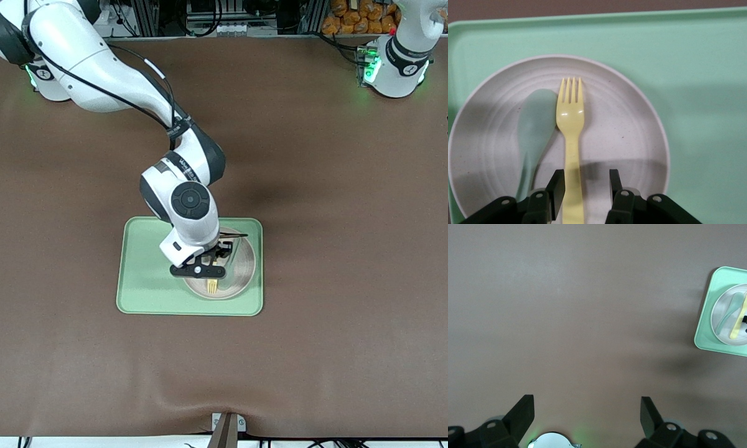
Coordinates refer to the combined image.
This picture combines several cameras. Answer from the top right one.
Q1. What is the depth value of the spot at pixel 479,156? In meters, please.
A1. roughly 0.168 meters

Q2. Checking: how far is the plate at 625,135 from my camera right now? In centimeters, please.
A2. roughly 17.3 centimeters

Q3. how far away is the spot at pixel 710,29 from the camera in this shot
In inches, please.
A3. roughly 6.8 inches

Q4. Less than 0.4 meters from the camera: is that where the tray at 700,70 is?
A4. yes

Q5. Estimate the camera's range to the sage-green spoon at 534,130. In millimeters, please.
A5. roughly 160 millimeters

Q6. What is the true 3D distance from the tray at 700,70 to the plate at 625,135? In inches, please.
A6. roughly 3.8 inches

